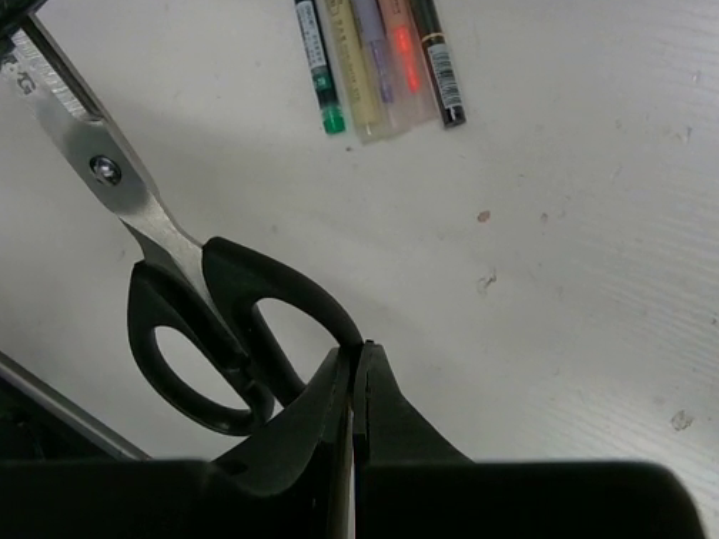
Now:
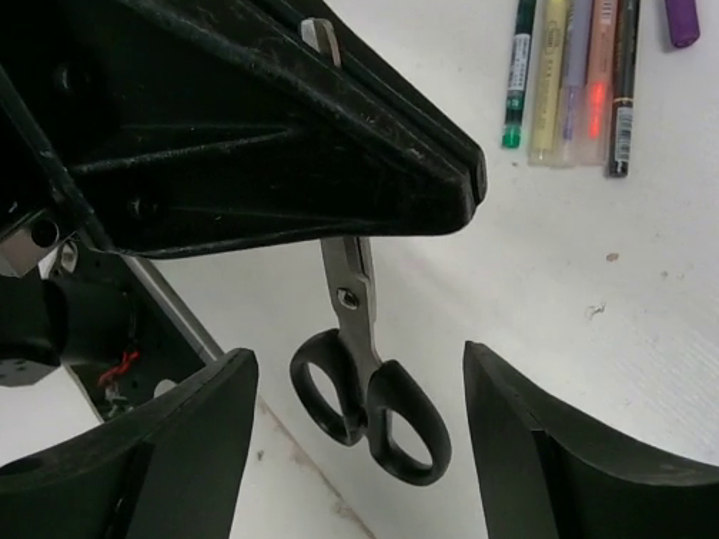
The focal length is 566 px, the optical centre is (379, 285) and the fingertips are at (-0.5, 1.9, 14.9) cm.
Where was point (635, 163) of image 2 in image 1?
[469, 103]
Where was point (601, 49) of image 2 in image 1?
out of view
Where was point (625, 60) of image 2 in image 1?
out of view
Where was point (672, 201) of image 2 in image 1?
[522, 132]
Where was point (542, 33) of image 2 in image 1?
out of view
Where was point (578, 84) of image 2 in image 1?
[378, 37]
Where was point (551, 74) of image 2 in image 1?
[346, 36]
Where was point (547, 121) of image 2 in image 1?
[360, 91]
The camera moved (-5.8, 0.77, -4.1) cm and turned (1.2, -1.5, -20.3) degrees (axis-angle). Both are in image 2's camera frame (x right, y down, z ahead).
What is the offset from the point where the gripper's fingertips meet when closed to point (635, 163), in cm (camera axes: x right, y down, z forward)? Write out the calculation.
Match in image 1: (469, 103)
Lens distortion: small
Without the rotation = (469, 103) rotated by (-1.2, 1.5, 20.3) degrees = (539, 160)
Disparity in x = 539 - 635 = -96 px
Pixels from centre = 539 - 379 = 160 px
Depth = (focal length · move right - pixels from centre · move ahead) / disparity = (566 · (-5.8) - 160 · (-4.1)) / (-96) = (-3282.8 - (-656)) / (-96) = -2626.8 / (-96) = 27.4 cm
Right of the camera ≈ 12.5 cm
Down from the camera ≈ -5.9 cm
Offset = (right, down, depth) - fingertips = (12.5, -5.9, 27.4) - (-0.5, 1.9, 14.9) = (13.0, -7.8, 12.5) cm
Between the fingers? no
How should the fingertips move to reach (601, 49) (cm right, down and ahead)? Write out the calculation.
Match in image 1: out of view, so can't triangulate
Depth by eye ≈ 27.3 cm
Right of the camera = (x - centre x) · depth / focal length = (601 - 379) · 27.3 / 566 = 10.7 cm
Down from the camera = (y - centre y) · depth / focal length = (49 - 285) · 27.3 / 566 = -11.4 cm
Offset = (right, down, depth) - fingertips = (10.7, -11.4, 27.3) - (-0.5, 1.9, 14.9) = (11.2, -13.3, 12.4) cm
Between the fingers? no
